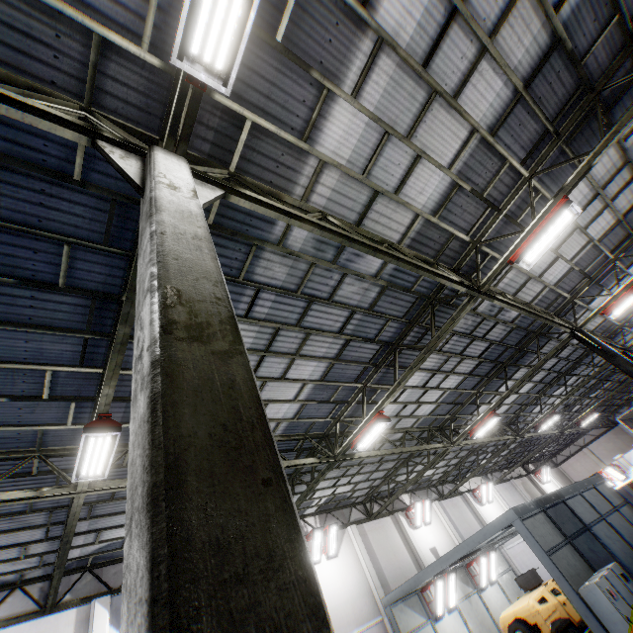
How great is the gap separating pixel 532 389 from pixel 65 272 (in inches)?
864

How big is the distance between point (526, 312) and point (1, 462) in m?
14.5

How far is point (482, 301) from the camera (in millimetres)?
10570

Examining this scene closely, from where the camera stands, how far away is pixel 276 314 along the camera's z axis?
25.0 feet

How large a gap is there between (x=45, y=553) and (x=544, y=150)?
1854 cm

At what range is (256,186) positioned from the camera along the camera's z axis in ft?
17.8

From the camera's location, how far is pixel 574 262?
11367mm

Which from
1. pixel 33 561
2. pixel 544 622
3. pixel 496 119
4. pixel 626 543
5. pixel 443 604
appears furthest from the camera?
pixel 443 604

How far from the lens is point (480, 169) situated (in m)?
7.21

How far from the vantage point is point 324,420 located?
38.6 ft

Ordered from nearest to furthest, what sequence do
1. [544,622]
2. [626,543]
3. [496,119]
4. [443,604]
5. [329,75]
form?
[329,75]
[496,119]
[544,622]
[626,543]
[443,604]

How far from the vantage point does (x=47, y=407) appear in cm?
686

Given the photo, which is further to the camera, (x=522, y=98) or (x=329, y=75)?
(x=522, y=98)

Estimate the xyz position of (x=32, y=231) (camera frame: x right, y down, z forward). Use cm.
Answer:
(-425, -126, 473)

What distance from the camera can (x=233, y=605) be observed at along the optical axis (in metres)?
0.75

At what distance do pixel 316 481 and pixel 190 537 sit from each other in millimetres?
12744

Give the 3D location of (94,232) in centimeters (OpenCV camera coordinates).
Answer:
(-358, -135, 511)

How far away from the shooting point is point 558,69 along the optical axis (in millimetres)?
6379

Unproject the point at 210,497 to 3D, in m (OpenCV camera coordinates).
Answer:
(-0.31, 0.53, 0.92)

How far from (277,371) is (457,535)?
20694 millimetres

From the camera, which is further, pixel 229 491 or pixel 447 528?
pixel 447 528

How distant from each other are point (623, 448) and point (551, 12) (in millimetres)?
42787

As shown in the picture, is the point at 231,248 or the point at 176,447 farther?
the point at 231,248
